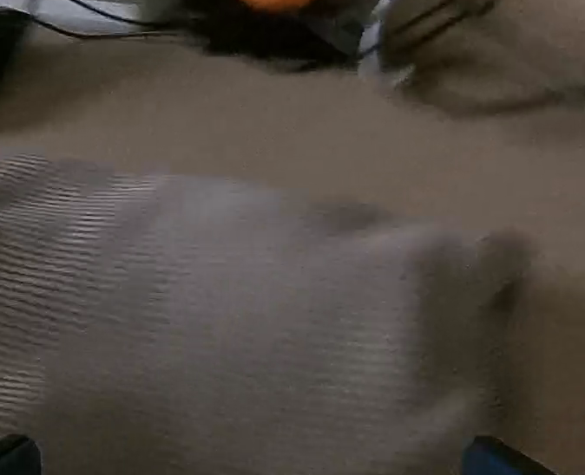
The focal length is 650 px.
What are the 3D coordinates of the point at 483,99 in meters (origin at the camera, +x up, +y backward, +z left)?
(0.097, -0.431, -0.133)

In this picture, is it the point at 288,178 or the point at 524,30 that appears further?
the point at 524,30

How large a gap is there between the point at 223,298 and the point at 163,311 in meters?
0.021

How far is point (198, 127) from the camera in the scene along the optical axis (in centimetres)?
39.1

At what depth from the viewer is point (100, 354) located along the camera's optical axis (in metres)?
0.201

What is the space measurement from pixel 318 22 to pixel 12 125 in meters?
0.223

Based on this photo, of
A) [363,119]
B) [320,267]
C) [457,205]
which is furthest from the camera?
[363,119]

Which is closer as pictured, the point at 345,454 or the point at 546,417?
the point at 345,454

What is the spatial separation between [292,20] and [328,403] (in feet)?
1.079

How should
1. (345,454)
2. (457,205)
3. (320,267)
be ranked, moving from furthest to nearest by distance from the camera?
(457,205) → (320,267) → (345,454)

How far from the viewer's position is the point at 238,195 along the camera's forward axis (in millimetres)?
266

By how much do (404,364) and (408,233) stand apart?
6.0 cm

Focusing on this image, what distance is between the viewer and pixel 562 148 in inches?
15.46

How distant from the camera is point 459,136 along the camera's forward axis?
39.5 cm

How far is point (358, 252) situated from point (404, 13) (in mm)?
227

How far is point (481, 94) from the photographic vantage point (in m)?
0.438

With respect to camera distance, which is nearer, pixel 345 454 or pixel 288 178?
pixel 345 454

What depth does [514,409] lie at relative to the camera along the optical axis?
24.1 cm

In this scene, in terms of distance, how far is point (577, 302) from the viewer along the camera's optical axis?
29.0cm

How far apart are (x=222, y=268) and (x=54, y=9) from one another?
385 mm

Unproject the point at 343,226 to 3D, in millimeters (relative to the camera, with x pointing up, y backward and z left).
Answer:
(4, -250, -20)

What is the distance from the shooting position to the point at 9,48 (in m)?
0.428

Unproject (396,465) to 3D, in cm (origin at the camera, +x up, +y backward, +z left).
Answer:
(-6.8, -18.5, -3.2)
